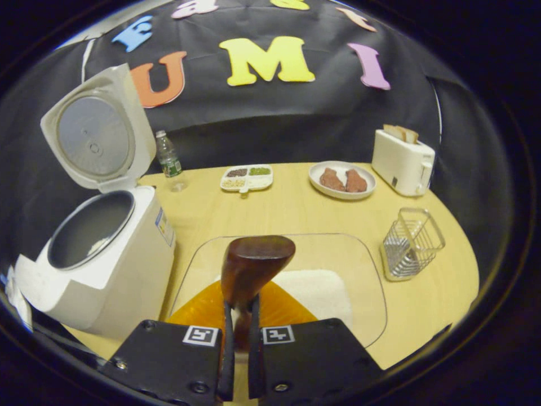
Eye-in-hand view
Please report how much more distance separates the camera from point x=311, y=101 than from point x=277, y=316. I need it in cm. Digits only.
52.6
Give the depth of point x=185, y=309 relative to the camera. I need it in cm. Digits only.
8.3
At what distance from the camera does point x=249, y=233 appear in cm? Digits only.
36.1
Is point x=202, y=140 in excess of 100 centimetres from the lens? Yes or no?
no
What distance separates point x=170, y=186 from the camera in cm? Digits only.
52.6
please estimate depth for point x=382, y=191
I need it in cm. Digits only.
46.1
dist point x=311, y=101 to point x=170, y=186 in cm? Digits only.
64.8
